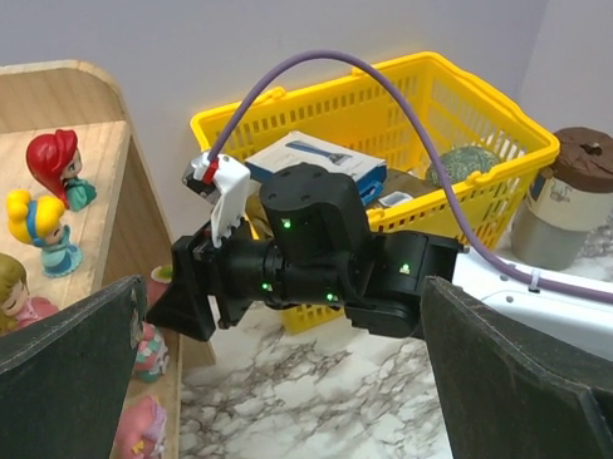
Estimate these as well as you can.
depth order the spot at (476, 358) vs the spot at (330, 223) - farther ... spot at (330, 223)
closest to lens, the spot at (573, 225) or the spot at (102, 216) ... spot at (102, 216)
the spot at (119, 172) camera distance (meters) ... 0.382
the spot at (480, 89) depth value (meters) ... 0.771
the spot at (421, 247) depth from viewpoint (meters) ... 0.389
